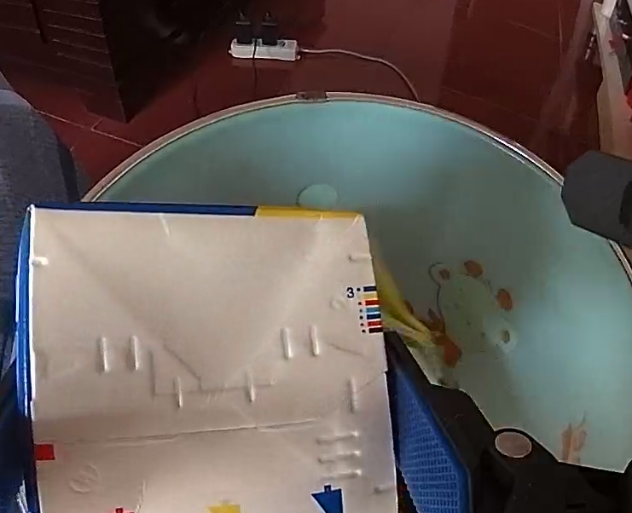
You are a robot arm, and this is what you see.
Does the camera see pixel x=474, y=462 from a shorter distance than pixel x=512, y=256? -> yes
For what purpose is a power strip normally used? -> Supplying electricity to several devices
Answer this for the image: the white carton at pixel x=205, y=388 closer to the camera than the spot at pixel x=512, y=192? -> yes
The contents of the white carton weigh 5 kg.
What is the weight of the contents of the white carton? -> 5 kg
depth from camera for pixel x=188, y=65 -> Its depth is about 47.3 inches.
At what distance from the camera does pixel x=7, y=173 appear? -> That's 6.6 inches.
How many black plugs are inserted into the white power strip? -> Two
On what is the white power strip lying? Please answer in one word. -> Floor
